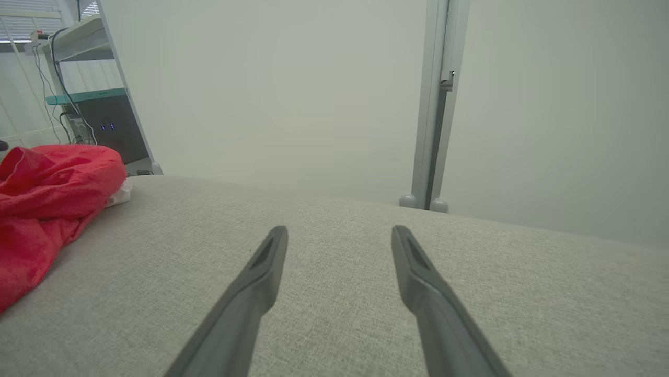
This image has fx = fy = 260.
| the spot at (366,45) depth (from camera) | 52 centimeters |
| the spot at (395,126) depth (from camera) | 56 centimeters |
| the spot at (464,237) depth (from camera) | 24 centimeters |
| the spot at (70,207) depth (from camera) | 25 centimeters |
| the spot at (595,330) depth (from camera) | 14 centimeters |
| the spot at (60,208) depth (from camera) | 24 centimeters |
